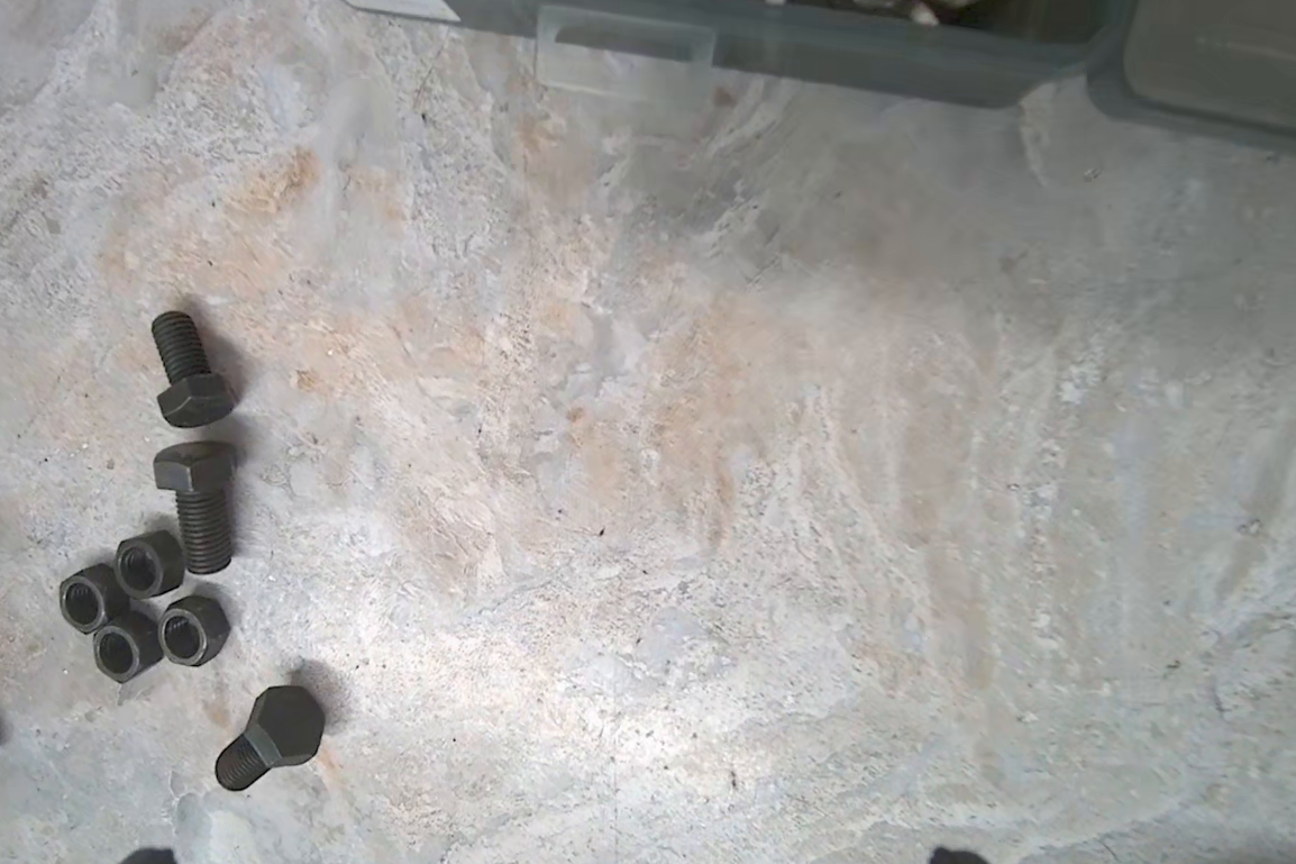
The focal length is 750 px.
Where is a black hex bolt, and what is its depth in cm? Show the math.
Pixel: (281, 736)
Edge pixels: (245, 789), (307, 691)
Apparent span = sqrt((307 - 245)**2 + (789 - 691)**2) = 116 px
Actual span ~ 4.2 cm
Distance = focal length * actual span / apparent span = 750 * 4.2 / 116 = 27.2 cm
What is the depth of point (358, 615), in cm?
26.6
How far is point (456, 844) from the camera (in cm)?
26.9
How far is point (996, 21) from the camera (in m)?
0.190
